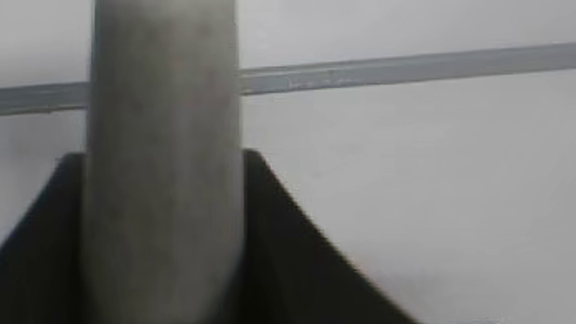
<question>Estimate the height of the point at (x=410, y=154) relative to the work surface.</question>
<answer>0.0 centimetres</answer>
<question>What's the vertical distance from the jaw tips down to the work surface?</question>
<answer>12.5 centimetres</answer>
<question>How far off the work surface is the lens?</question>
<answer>24.0 centimetres</answer>
